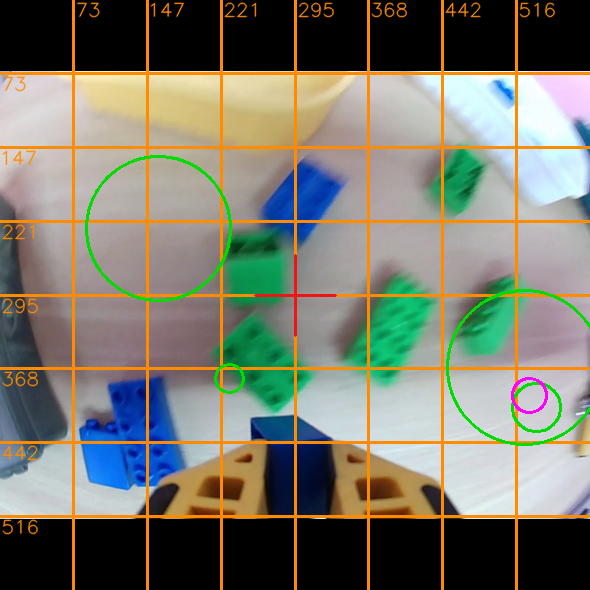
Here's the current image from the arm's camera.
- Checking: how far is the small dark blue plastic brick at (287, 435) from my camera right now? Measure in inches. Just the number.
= 3.6
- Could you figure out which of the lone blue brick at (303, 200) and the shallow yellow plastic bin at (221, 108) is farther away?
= lone blue brick
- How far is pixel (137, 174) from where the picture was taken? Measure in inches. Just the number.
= 7.2
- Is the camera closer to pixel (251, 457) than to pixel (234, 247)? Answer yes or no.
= yes
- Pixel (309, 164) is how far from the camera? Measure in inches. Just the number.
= 7.1
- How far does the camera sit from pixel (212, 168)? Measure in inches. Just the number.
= 7.5
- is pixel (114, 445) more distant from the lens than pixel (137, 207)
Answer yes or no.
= no
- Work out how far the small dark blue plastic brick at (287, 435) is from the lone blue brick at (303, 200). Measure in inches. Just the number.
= 5.2
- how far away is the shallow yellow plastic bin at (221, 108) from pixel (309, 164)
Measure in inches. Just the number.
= 2.6
